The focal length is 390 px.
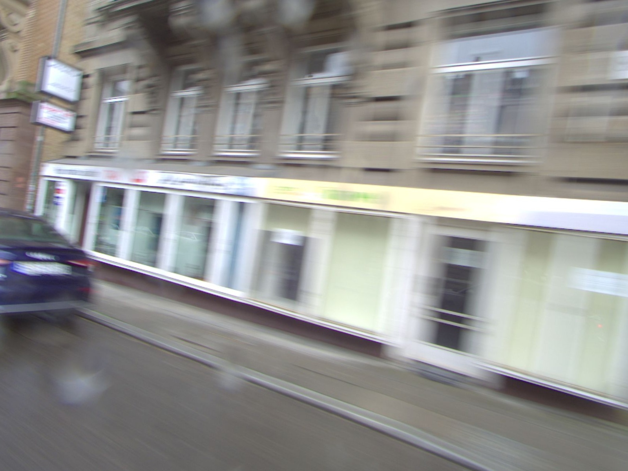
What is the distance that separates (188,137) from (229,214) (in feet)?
8.24

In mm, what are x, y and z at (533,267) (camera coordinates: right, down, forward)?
(2546, 355, 4489)

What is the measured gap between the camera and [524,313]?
4505 mm

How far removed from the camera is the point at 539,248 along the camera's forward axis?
14.3ft

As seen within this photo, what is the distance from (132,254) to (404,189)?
6.03m

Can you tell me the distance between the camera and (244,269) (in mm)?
6274

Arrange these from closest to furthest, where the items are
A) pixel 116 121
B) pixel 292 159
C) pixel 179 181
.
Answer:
pixel 292 159, pixel 179 181, pixel 116 121

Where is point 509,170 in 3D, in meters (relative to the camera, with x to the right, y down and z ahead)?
(2.40, -0.77, 4.79)

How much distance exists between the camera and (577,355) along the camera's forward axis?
4229 millimetres

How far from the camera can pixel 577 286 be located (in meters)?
3.95

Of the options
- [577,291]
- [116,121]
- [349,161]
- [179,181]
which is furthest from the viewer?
[116,121]

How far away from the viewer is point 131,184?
7.96 meters

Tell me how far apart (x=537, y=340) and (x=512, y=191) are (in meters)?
1.73

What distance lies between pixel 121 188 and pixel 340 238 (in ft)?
16.8

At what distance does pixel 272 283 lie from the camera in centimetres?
678

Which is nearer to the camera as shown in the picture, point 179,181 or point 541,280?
point 541,280

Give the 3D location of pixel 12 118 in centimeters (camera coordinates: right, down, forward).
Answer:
(-920, -342, 1189)

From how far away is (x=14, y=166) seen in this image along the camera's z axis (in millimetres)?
11782

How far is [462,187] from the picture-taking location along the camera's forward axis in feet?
16.7

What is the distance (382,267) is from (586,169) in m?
2.60

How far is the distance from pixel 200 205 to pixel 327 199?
304cm

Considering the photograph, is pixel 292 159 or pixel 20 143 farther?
pixel 20 143

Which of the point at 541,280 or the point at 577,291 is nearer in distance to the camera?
the point at 577,291
